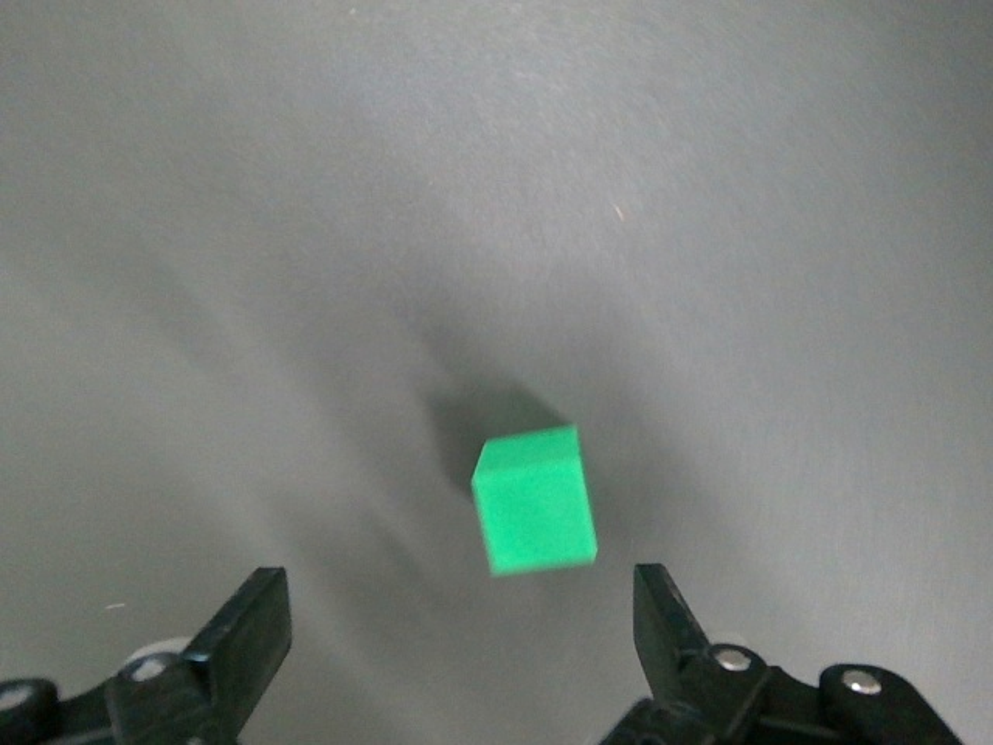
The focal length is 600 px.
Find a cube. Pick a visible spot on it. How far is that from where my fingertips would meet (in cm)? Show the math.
Where the fingertips would meet: at (463, 606), depth ≈ 16.4 cm
Cube: at (536, 500), depth ≈ 18.9 cm
Ahead = object depth - fingertip depth = 18.9 - 16.4 = 2.5 cm
Right of the fingertips ≈ 2.1 cm
Down from the fingertips ≈ -2.4 cm
Distance = sqrt(ahead^2 + right^2 + down^2) = sqrt(2.5^2 + 2.1^2 + (-2.4)^2) = 4.1 cm
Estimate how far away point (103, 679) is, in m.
0.263
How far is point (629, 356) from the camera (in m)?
0.211
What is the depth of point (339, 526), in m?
0.236
